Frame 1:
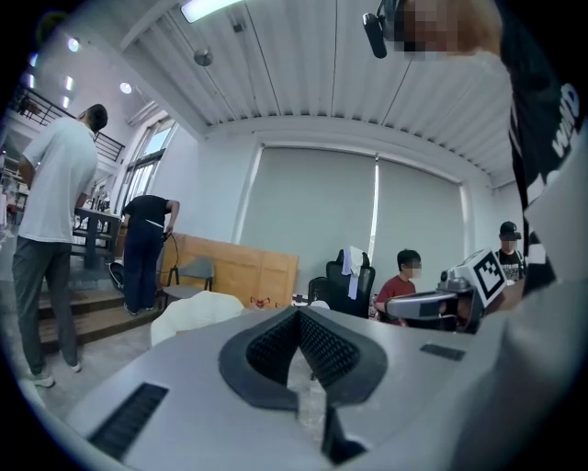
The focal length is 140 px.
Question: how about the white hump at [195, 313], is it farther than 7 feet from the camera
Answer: no

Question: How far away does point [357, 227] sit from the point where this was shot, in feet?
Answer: about 5.5 feet

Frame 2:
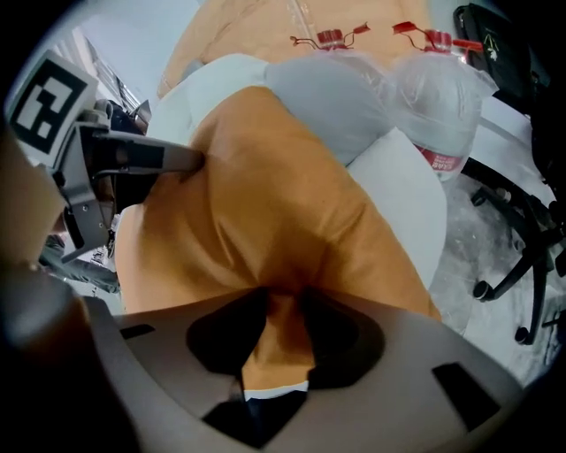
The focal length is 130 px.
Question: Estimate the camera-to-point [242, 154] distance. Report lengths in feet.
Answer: about 0.4 feet

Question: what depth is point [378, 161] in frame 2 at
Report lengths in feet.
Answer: about 0.5 feet

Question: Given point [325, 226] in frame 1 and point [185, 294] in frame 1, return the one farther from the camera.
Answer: point [325, 226] in frame 1

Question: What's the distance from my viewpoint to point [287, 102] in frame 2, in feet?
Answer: about 0.6 feet

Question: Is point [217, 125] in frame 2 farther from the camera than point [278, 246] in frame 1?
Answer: no

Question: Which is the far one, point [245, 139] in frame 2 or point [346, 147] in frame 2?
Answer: point [346, 147] in frame 2

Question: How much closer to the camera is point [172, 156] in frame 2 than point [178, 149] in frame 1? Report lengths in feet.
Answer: 6.4 feet

